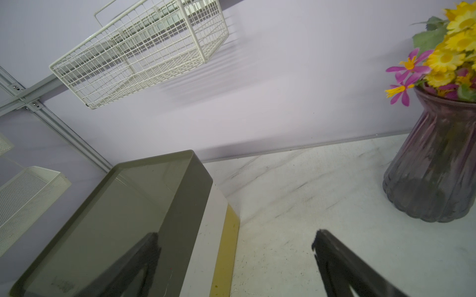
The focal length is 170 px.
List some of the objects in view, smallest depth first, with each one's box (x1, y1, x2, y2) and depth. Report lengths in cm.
- purple artificial flower: [386, 48, 434, 84], 17.9 cm
- purple artificial flower: [386, 73, 422, 106], 18.8 cm

